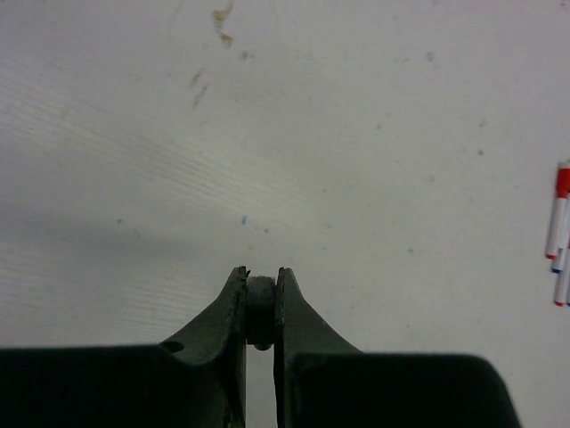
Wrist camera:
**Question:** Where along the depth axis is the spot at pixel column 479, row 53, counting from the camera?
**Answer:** About 32.4 cm.

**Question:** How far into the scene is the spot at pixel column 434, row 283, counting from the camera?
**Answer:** About 32.7 cm.

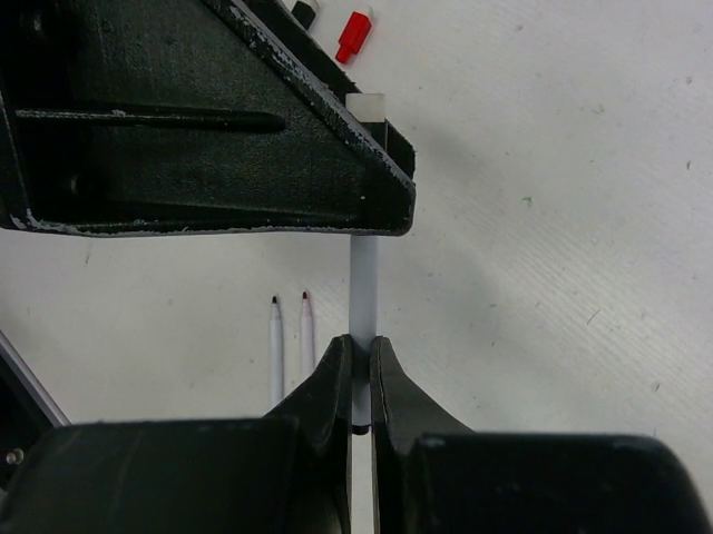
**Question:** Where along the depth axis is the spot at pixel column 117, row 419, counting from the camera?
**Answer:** About 36.1 cm.

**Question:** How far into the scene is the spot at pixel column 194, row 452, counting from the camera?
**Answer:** About 3.3 cm.

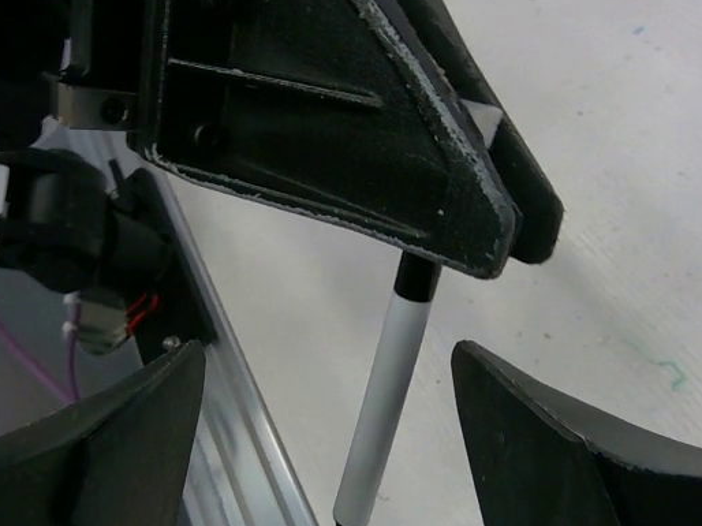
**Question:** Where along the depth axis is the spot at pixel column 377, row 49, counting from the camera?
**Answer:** About 9.6 cm.

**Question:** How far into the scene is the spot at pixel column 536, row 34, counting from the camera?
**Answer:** About 37.7 cm.

